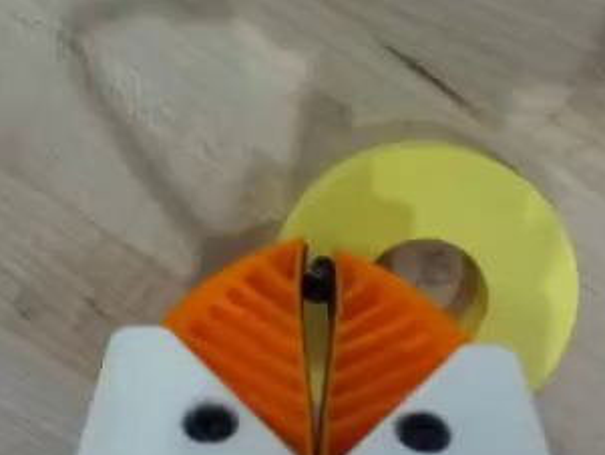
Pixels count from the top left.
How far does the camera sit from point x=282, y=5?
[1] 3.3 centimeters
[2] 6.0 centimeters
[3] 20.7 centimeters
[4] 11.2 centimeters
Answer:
[3] 20.7 centimeters
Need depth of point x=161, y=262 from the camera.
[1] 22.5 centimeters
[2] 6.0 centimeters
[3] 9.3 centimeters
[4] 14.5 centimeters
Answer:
[1] 22.5 centimeters
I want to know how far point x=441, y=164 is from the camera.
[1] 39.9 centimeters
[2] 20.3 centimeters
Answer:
[2] 20.3 centimeters
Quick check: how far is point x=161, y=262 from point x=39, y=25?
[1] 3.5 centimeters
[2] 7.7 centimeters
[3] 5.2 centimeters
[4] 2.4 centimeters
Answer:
[2] 7.7 centimeters
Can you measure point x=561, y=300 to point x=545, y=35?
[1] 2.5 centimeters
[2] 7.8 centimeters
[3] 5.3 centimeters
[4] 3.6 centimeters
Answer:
[2] 7.8 centimeters
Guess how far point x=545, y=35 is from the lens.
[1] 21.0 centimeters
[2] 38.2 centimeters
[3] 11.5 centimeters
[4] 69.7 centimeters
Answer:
[1] 21.0 centimeters
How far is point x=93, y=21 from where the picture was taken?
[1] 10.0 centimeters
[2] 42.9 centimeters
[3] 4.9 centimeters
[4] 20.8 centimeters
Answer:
[4] 20.8 centimeters
